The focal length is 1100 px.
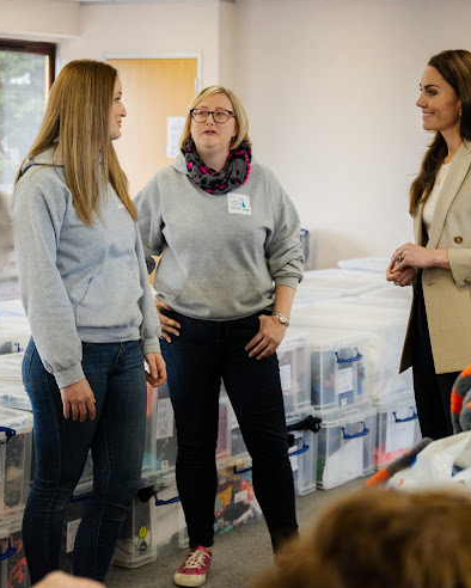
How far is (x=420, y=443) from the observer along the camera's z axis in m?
2.10

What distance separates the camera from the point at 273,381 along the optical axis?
10.6 feet

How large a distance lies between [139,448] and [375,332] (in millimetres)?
1894

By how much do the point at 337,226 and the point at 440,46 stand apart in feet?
4.91

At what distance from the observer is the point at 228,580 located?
346 cm

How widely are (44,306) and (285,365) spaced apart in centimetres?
166

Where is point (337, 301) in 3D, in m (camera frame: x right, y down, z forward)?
(0.47, 0.04, 5.02)

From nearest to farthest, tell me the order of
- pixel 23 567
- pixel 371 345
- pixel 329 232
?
pixel 23 567
pixel 371 345
pixel 329 232

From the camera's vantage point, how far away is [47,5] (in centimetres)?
893

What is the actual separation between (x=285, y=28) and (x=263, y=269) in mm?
5645

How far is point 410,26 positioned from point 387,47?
0.22 metres

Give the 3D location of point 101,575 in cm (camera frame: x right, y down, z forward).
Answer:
(-35, 73, 284)

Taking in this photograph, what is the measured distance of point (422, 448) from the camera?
2.04 m

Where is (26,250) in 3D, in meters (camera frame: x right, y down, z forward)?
(-0.48, -0.10, 2.57)

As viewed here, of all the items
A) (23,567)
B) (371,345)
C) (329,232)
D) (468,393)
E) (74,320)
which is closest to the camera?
(468,393)

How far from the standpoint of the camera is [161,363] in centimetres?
294

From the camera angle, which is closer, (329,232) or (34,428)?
(34,428)

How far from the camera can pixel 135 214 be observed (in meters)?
2.85

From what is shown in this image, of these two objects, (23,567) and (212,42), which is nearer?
(23,567)

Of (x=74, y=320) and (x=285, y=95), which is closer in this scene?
(x=74, y=320)

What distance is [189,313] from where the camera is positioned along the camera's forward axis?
10.4 feet

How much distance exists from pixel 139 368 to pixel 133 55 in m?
6.55

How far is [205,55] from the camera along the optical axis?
8.64 meters
